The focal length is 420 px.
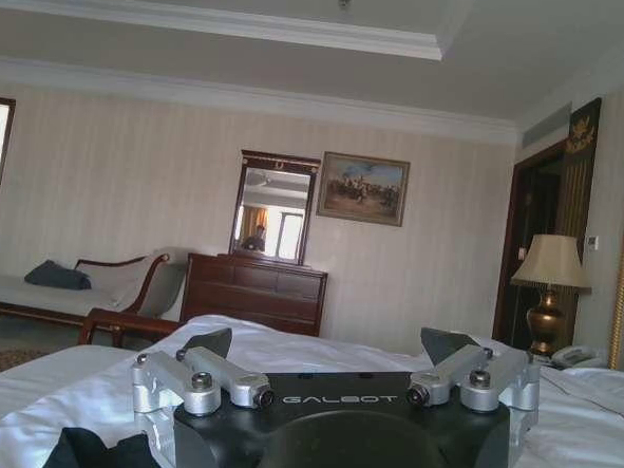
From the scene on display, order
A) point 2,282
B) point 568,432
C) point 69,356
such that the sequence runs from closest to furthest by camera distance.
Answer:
point 568,432 < point 69,356 < point 2,282

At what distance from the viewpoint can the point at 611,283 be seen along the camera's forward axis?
2.31m

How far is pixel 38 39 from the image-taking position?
3469mm

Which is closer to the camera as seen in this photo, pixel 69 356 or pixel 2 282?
pixel 69 356

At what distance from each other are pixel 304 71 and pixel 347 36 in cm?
57.7

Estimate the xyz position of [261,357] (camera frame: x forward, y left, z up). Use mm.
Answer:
(1325, 163, -395)

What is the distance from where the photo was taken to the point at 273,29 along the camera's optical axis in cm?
294.3

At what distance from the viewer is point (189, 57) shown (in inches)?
134.93

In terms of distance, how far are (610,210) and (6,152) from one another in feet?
16.23

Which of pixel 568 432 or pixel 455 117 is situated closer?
pixel 568 432

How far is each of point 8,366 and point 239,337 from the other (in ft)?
6.37

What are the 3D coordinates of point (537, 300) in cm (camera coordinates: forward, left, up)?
(341.3, -184.7, -54.3)

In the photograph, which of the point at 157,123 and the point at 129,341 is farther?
the point at 157,123

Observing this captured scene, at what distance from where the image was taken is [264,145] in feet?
12.81

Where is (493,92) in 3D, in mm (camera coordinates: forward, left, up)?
(3333, -1440, 1125)

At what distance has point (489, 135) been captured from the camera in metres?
3.86

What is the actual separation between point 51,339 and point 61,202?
1356 mm

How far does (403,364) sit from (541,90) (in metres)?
2.65

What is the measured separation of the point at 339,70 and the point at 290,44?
48.0 cm

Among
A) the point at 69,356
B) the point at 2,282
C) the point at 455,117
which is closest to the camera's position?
the point at 69,356

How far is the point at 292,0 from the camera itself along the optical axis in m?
2.70

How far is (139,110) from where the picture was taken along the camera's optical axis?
3.95m

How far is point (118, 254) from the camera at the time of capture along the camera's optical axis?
3.86 metres
